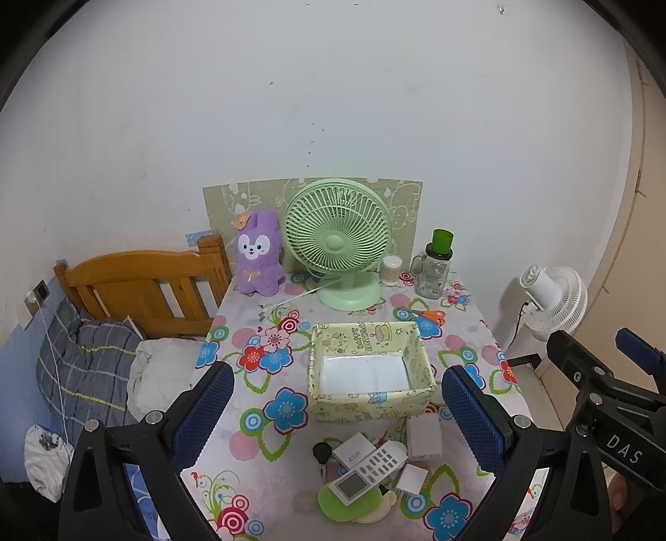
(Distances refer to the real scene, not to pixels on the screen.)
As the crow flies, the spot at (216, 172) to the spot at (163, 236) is 11.2 in.
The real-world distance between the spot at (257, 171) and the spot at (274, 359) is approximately 18.2 in.
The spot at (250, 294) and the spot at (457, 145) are 27.8 in apart.
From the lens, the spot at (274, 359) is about 20.5 in away.
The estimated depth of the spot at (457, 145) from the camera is 21.6 in.
